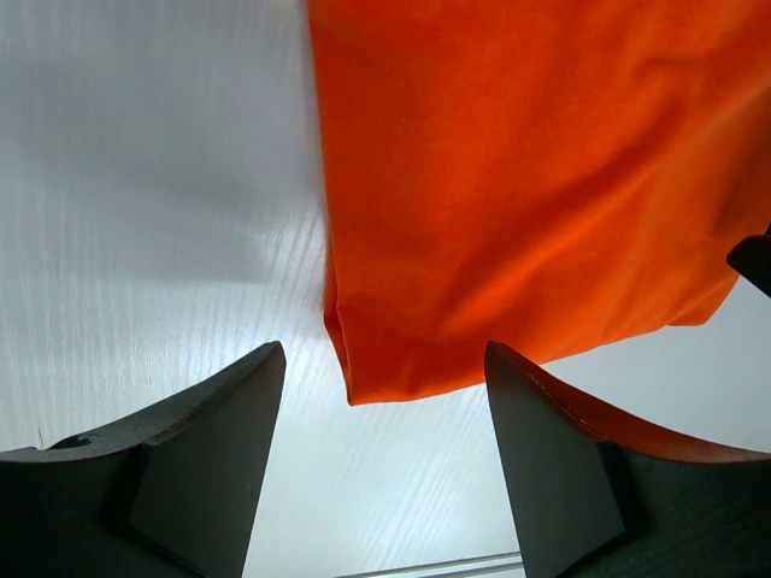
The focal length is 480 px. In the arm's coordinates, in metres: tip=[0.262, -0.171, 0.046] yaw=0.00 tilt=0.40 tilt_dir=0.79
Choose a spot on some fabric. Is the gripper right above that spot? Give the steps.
Fabric: pixel (547, 167)
Where the gripper would land: (346, 298)
Gap right in the image ≈ 0.070 m
Gap up in the image ≈ 0.045 m
Image right, in the arm's axes = (cos(yaw), sin(yaw)) = (cos(0.00), sin(0.00)) = (1.000, 0.000)
Image up, in the arm's axes = (-sin(yaw), cos(yaw)) = (0.000, 1.000)
Move = gap right × image right + gap up × image up = 0.070 × (1.000, 0.000) + 0.045 × (0.000, 1.000) = (0.070, 0.045) m
Goal = tip + move = (0.262, -0.171) + (0.070, 0.045) = (0.332, -0.126) m
Distance to move = √(0.070² + 0.045²) = 0.083 m
Lined up (within 0.02 m)? 0.083 ≥ 0.02, so no
